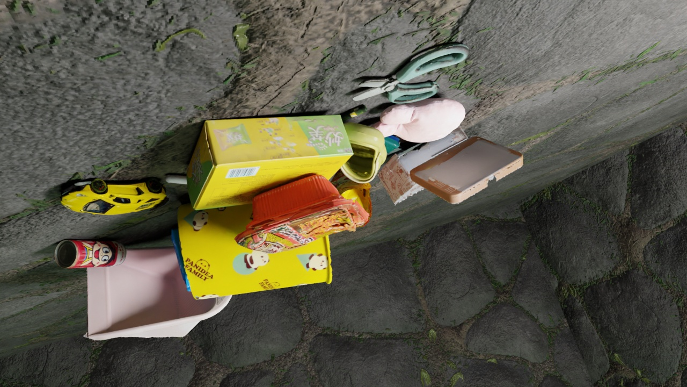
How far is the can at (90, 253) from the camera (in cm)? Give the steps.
Opposite edges: (54, 253), (126, 253)
True size ≈ 14.3 cm
Size in pixels = 126 - 54 = 72 px
Focal length ≈ 490 px
Depth = focal length · true size / size in pixels = 490 · 14.3 / 72 = 97.3 cm
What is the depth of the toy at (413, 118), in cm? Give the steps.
Opposite edges: (372, 125), (465, 109)
True size ≈ 15.9 cm
Size in pixels = √((465 - 372)² + (125 - 109)²) = 94 px
Depth = focal length · true size / size in pixels = 490 · 15.9 / 94 = 82.9 cm
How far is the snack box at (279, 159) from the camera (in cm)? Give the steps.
Opposite edges: (187, 169), (352, 152)
True size ≈ 24.7 cm
Size in pixels = √((352 - 187)² + (169 - 152)²) = 166 px
Depth = focal length · true size / size in pixels = 490 · 24.7 / 166 = 72.9 cm
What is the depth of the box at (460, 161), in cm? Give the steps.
Opposite edges: (393, 202), (507, 147)
True size ≈ 25.4 cm
Size in pixels = √((507 - 393)² + (202 - 147)²) = 127 px
Depth = focal length · true size / size in pixels = 490 · 25.4 / 127 = 98.0 cm
